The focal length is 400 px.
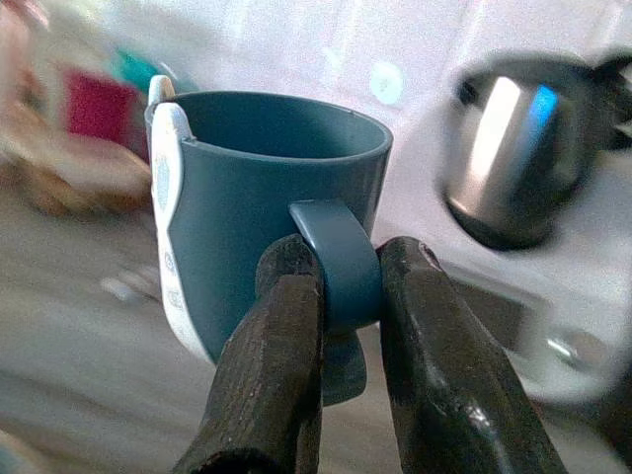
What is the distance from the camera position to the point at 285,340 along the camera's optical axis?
0.063 meters

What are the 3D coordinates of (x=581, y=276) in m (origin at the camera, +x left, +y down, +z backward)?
(-0.261, 0.043, -0.391)

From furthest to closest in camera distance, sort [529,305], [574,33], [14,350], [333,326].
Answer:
[574,33] → [529,305] → [14,350] → [333,326]

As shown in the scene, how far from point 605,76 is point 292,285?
39.1 cm

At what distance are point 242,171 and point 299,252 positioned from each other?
0.025 m

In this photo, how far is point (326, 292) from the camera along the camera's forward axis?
0.082 metres

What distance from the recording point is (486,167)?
1.297 feet

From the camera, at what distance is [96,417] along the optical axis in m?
0.267

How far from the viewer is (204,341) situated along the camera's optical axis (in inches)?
4.88

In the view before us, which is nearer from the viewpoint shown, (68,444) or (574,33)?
(68,444)

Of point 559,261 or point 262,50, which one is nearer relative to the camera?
point 559,261

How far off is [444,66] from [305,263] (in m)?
0.643

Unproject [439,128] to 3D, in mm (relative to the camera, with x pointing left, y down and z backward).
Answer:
(-138, -115, -445)

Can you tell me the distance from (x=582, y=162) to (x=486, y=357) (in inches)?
14.59

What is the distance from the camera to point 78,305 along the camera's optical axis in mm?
352

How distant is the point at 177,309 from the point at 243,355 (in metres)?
0.073

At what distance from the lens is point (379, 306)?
0.284ft

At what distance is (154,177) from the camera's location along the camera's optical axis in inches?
4.45

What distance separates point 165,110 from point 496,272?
0.379 m

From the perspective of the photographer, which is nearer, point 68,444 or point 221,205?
point 221,205

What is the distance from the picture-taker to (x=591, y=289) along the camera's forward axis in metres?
0.386

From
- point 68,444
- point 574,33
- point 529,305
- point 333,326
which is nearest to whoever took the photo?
point 333,326

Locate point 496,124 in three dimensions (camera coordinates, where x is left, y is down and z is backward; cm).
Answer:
(-17.5, -10.4, -38.7)
